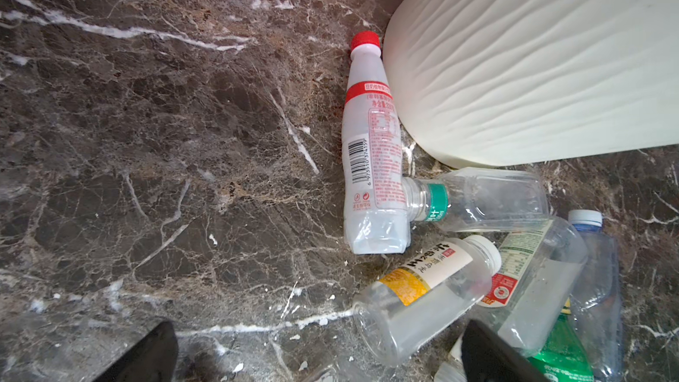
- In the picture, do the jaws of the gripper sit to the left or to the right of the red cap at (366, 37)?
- left
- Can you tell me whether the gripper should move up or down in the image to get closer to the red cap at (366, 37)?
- up
